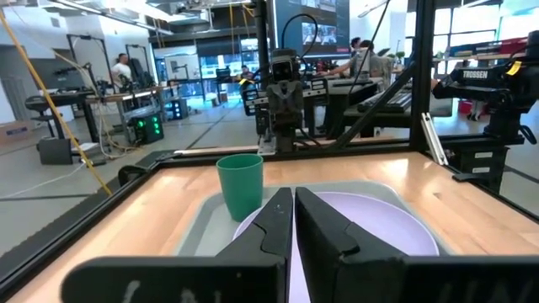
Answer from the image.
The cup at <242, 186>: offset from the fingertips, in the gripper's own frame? left 6.0 centimeters, down 14.7 centimeters, forward 30.7 centimeters
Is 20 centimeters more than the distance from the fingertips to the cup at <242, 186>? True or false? false
